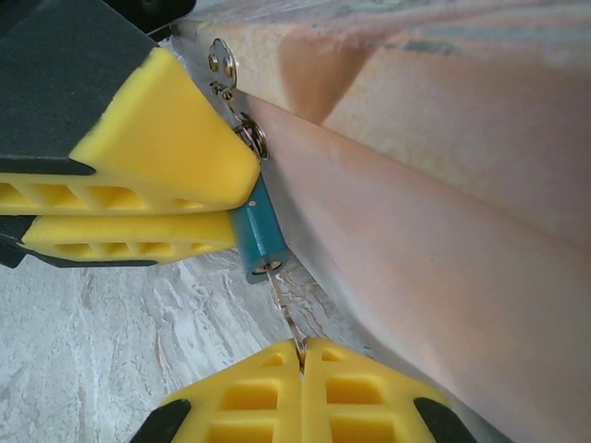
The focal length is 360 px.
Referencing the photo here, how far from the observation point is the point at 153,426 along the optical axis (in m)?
0.057

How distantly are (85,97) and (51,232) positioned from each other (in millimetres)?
45

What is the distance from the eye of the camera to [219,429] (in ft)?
0.195

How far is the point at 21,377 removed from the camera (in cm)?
25.2

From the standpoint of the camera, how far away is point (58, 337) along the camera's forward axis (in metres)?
0.262

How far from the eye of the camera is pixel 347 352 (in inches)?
3.19

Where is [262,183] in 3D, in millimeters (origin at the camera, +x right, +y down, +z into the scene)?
(-9, -10, 97)

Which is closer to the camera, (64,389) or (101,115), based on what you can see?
(101,115)

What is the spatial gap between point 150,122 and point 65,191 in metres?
0.028

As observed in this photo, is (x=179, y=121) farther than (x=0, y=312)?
No

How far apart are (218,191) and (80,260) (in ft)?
0.199

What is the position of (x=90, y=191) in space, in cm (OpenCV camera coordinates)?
(-4.7, -0.7, 8.1)

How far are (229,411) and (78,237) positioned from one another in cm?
7.0

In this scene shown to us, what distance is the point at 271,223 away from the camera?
0.304 feet

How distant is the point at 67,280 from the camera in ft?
0.978

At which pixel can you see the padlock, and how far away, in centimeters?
(259, 235), 9.0 centimeters

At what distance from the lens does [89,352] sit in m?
0.242

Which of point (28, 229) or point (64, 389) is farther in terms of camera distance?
point (64, 389)

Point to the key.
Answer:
(284, 309)
